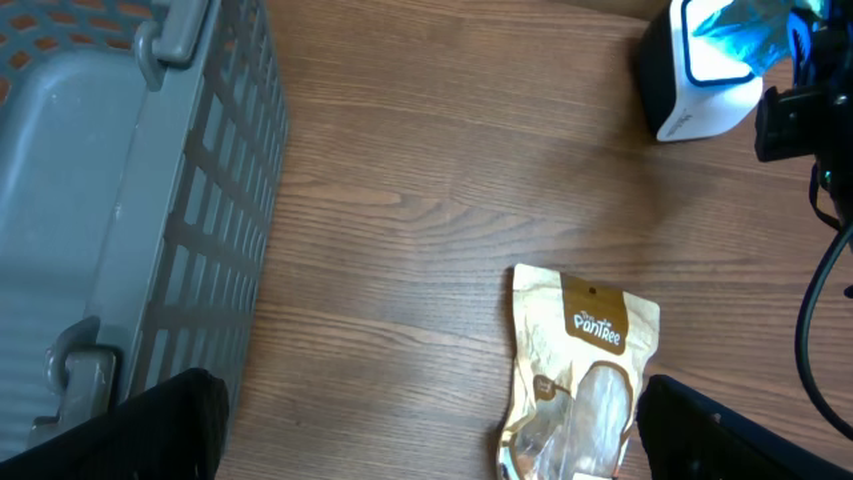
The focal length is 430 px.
does the grey basket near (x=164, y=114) fall within 100 mm of gripper tips
(yes/no) -> No.
How far apart are the jaw tips and the brown snack pouch? -> Roughly 311 mm.
